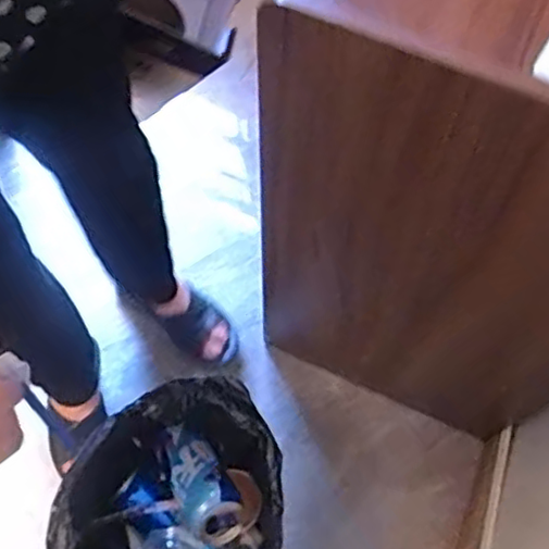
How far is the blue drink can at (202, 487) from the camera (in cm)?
79.1
